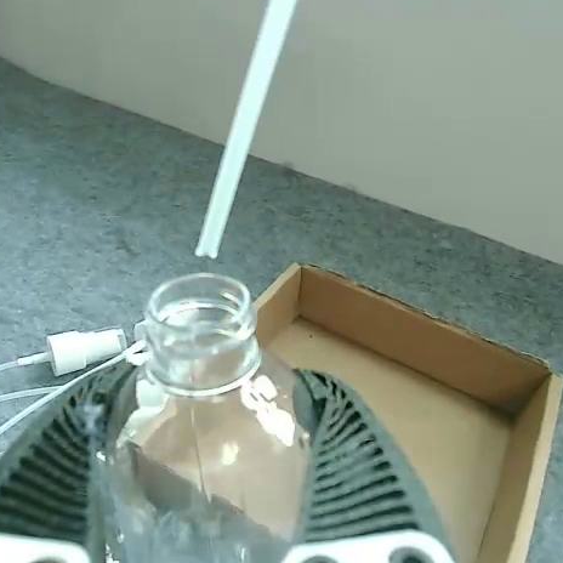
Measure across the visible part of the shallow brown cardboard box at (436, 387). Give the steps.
True size ≈ 15.7 cm
Edge pixels: (331, 272), (539, 500)
Size in pixels = √((539 − 331)² + (500 − 272)²) = 309 px
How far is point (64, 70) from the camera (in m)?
0.637
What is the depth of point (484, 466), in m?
0.281
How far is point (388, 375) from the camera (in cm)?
32.5
